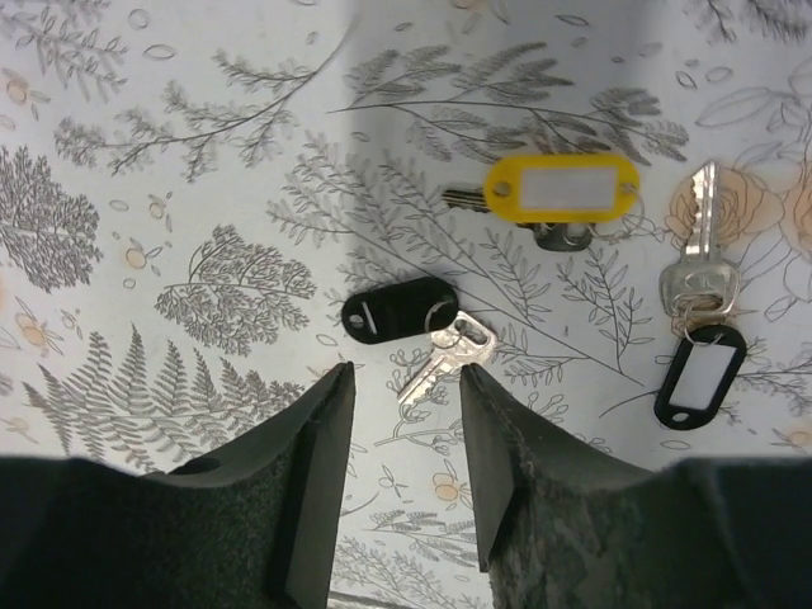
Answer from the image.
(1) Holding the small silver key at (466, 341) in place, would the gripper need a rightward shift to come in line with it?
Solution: yes
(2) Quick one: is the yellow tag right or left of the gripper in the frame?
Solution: right
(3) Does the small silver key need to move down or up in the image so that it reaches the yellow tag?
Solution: up
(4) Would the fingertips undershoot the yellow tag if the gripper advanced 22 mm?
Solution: yes
